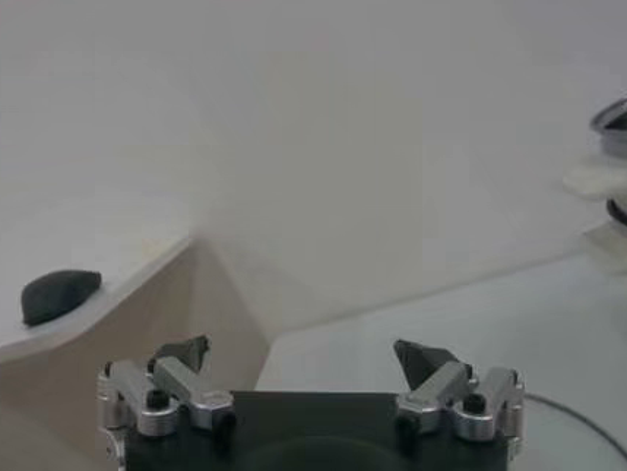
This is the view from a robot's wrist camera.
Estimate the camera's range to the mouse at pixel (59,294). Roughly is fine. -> 465 mm
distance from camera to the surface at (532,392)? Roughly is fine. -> 462 mm
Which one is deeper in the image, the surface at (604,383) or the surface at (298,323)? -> The surface at (298,323)
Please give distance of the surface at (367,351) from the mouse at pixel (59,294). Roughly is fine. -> 373 mm
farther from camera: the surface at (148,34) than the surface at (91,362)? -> Nope
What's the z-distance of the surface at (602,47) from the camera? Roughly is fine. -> 613 mm
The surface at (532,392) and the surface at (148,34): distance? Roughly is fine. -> 637 mm
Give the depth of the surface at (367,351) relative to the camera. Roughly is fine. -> 628 mm
